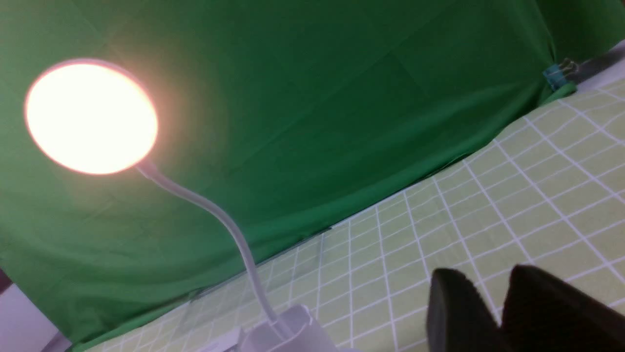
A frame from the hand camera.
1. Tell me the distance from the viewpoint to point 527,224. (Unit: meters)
0.450
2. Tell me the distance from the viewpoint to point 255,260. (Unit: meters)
0.748
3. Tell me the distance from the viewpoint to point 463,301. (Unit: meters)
0.092
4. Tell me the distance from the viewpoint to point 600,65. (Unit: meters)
0.650
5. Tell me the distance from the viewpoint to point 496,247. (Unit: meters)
0.447
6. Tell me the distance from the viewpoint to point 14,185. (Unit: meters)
0.744
